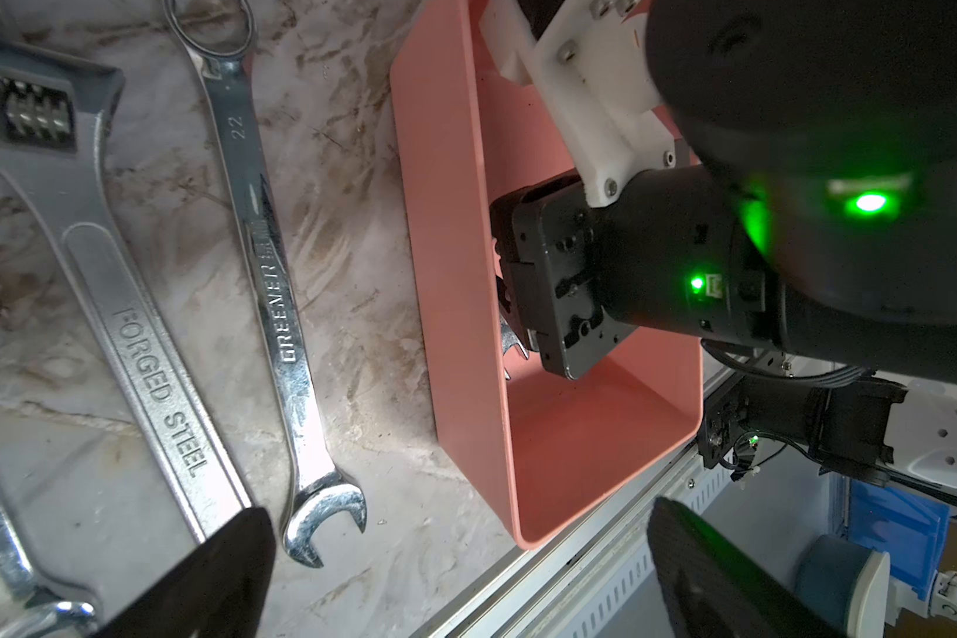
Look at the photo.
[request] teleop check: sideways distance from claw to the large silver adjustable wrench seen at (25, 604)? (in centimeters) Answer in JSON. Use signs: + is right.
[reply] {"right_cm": -16.7}
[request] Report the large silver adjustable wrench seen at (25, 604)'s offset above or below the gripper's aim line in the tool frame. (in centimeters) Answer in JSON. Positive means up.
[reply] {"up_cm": -7.7}
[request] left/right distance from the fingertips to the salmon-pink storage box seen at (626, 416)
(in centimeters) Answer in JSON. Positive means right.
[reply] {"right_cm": 10.9}
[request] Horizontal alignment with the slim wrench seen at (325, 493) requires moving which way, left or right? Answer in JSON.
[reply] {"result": "left"}
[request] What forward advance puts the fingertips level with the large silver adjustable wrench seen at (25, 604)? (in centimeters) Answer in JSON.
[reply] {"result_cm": 2.2}
